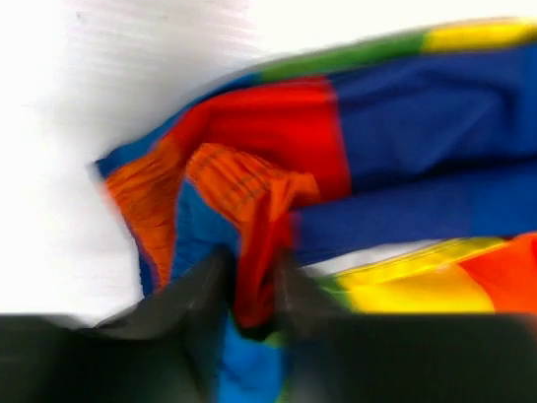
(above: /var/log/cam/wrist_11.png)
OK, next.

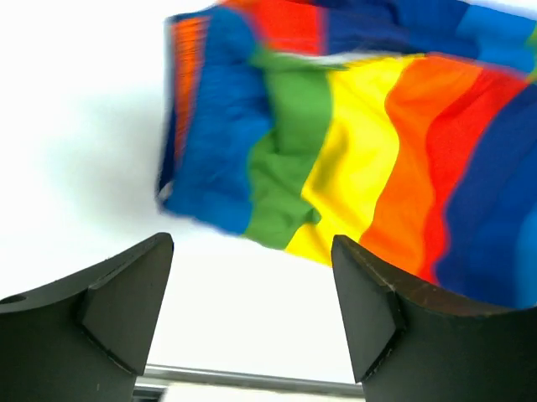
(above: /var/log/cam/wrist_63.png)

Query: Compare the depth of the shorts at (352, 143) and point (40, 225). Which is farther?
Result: point (40, 225)
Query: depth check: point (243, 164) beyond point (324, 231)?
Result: no
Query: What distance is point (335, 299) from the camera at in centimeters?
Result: 40.8
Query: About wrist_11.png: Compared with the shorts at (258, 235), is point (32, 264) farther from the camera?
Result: yes
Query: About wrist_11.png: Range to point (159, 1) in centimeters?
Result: 13.4
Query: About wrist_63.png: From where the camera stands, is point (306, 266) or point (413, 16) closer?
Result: point (413, 16)
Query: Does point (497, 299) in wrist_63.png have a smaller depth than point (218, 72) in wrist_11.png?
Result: no
